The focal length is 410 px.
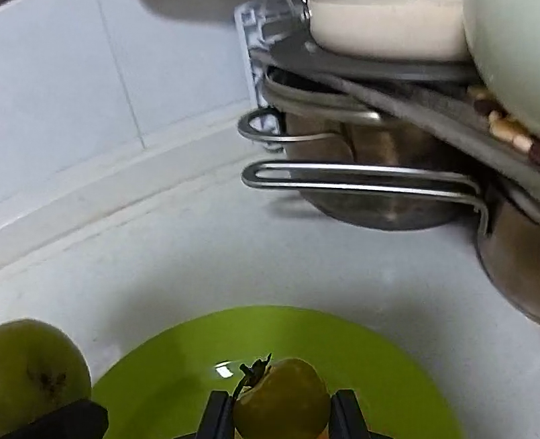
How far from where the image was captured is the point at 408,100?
8.65 inches

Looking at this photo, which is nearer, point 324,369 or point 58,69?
point 324,369

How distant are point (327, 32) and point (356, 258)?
0.171 metres

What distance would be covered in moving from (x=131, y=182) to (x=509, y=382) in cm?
37.9

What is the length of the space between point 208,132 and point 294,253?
180 mm

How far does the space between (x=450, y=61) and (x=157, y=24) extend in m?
0.266

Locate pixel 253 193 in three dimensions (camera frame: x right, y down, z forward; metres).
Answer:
(-0.016, -0.025, 0.400)

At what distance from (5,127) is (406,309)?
1.275ft

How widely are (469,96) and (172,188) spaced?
0.315 meters

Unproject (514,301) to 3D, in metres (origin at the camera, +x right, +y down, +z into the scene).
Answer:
(0.164, 0.050, 0.239)

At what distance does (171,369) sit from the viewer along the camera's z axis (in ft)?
0.761

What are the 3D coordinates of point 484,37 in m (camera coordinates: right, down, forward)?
(0.092, -0.084, 0.153)

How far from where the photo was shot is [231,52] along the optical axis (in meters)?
0.404

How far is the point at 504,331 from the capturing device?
229 millimetres

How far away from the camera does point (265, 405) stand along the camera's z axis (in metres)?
0.105

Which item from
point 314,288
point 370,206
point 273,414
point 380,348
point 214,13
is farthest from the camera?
point 214,13

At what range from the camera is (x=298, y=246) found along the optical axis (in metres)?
0.327

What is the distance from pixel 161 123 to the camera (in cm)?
41.3

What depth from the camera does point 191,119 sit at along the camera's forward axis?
1.394ft

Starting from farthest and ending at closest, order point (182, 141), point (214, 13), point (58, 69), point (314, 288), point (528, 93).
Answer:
point (182, 141) → point (214, 13) → point (58, 69) → point (314, 288) → point (528, 93)

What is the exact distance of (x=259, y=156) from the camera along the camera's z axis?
45.7 centimetres

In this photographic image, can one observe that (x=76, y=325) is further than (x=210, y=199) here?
No
